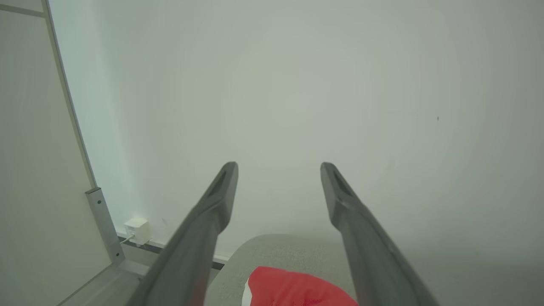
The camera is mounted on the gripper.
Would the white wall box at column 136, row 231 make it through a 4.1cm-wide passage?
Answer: no
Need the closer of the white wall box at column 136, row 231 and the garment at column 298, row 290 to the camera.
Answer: garment
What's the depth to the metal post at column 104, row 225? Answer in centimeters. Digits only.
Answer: 75.8
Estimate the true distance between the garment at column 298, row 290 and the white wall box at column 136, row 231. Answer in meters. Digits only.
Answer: 0.800
